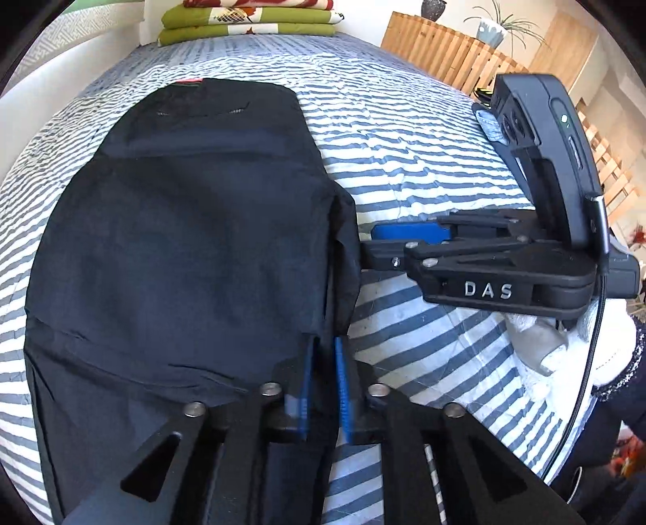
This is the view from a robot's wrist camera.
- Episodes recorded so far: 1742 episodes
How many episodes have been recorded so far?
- 1742 episodes
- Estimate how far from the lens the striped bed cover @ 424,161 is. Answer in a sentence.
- From the lens, the striped bed cover @ 424,161 is about 0.281 m away.
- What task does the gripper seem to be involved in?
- It seems to be handling or folding a dark garment.
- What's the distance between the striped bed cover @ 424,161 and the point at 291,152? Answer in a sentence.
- A string stretched from the striped bed cover @ 424,161 to the point at 291,152 would measure 0.184 m.
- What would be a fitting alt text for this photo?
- A black gripper reaches toward dark fabric laid out on a blue and white striped surface.
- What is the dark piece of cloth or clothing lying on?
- It is lying on a bed with a striped cover.
